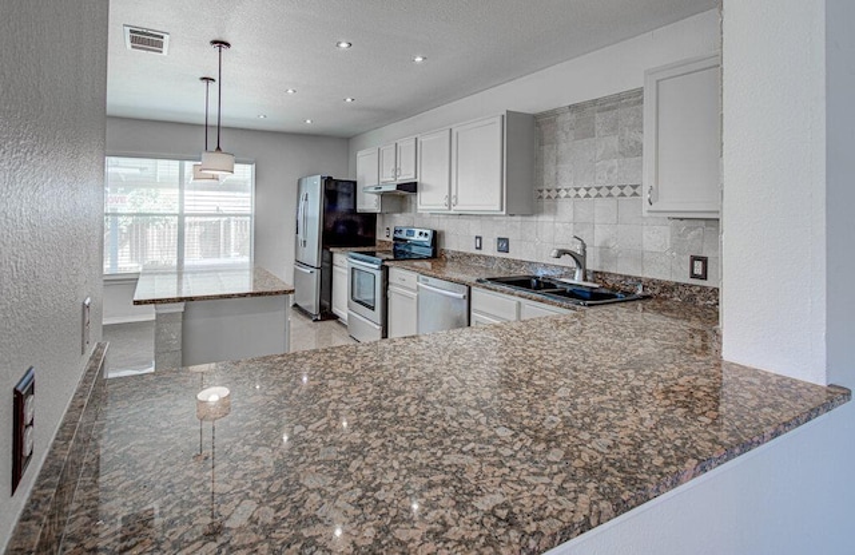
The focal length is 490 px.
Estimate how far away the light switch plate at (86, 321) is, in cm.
96.0
